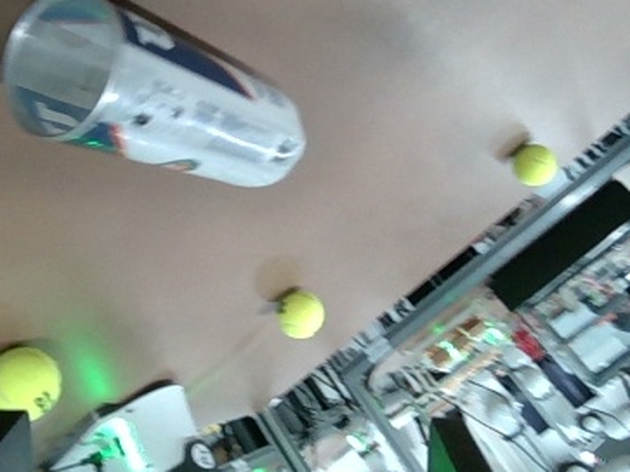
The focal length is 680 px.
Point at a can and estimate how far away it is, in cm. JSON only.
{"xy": [115, 87], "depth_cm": 31.6}
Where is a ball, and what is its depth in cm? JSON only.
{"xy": [21, 380], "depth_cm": 58.1}
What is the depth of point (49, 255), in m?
0.528
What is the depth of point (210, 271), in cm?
74.7
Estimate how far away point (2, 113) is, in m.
0.380
